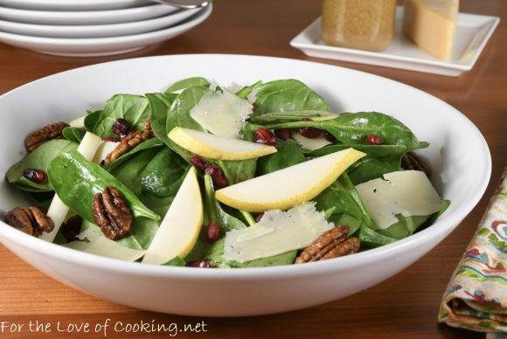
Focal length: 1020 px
the pecan half @ (329, 245) depth (from camera) = 46.5 cm
the white rectangular dish depth (from camera) = 86.6 cm
the pear slice @ (288, 183) depth (from camera) = 49.5 cm
the salad in bowl depth (from camera) = 51.4 cm
